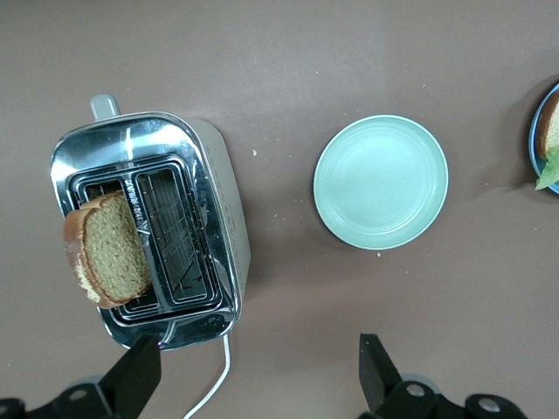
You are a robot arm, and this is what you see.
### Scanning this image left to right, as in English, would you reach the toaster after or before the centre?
before

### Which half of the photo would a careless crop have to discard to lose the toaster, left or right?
left

